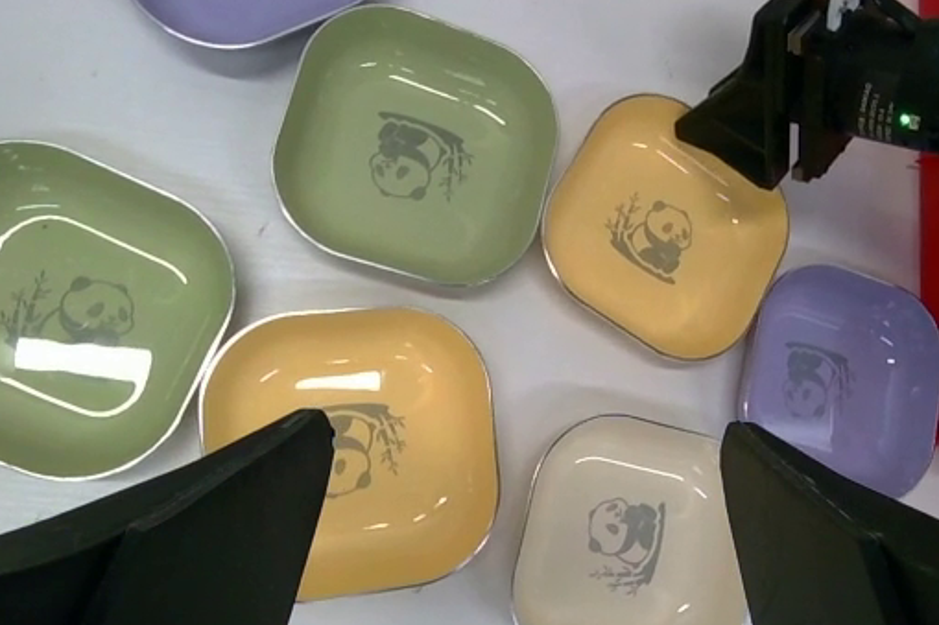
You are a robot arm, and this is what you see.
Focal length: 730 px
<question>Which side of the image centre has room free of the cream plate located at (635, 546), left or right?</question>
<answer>left</answer>
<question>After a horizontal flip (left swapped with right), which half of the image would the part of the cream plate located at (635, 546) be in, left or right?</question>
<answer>left</answer>
